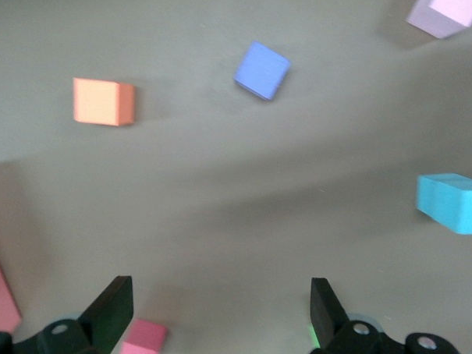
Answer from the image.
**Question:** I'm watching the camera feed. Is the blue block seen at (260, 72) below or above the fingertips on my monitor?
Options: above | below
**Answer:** above

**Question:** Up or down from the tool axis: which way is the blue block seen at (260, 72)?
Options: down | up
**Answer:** up

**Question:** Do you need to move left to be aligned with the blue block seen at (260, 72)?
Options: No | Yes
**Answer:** No

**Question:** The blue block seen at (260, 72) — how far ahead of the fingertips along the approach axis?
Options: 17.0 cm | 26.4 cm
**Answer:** 26.4 cm

